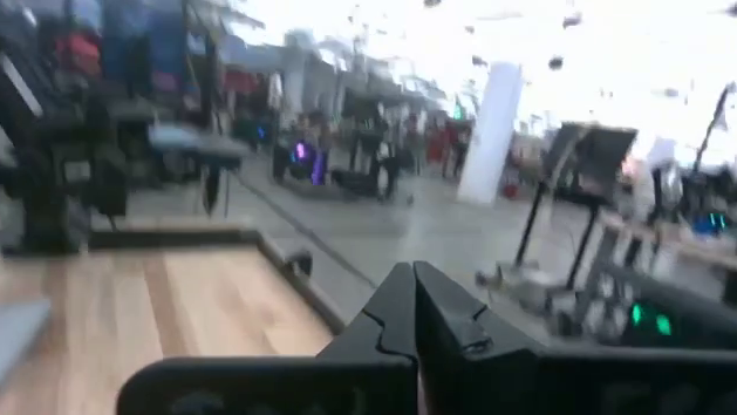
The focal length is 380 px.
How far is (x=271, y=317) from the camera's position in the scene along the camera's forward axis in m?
0.589

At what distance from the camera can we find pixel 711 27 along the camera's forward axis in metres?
4.150

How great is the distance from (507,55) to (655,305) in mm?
3863

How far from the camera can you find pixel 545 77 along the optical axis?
16.249 feet

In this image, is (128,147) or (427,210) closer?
(128,147)

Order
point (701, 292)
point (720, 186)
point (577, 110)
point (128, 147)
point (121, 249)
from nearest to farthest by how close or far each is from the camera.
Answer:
point (128, 147), point (121, 249), point (701, 292), point (720, 186), point (577, 110)

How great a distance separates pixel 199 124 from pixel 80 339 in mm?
1113

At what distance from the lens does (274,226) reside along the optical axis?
141.83 inches

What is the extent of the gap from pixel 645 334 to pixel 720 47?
3.832 meters

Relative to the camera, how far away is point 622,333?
238.8 cm

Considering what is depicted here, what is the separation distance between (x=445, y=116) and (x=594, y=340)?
369.4 cm

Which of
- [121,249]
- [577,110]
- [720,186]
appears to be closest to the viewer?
[121,249]

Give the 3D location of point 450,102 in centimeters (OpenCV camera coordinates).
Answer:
(117.9, -150.9, 548.2)

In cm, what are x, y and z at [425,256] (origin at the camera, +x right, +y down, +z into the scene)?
(54.8, 46.5, 363.9)

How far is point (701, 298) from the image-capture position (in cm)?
221.5

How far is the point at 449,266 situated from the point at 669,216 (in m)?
1.682

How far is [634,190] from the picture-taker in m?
2.903

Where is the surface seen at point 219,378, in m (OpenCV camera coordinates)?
(-0.014, 0.016, 0.036)

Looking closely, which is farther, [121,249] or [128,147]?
[121,249]

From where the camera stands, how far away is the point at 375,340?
63 millimetres

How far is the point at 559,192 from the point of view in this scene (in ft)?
10.074

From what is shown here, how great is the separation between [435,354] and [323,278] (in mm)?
2785

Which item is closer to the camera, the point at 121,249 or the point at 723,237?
the point at 121,249
